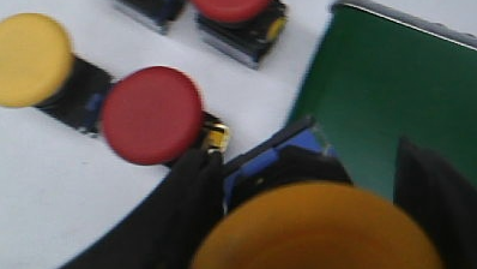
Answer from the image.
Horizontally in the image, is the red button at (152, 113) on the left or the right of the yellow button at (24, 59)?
right

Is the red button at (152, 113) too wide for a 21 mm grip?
yes

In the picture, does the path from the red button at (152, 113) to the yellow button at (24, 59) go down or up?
up

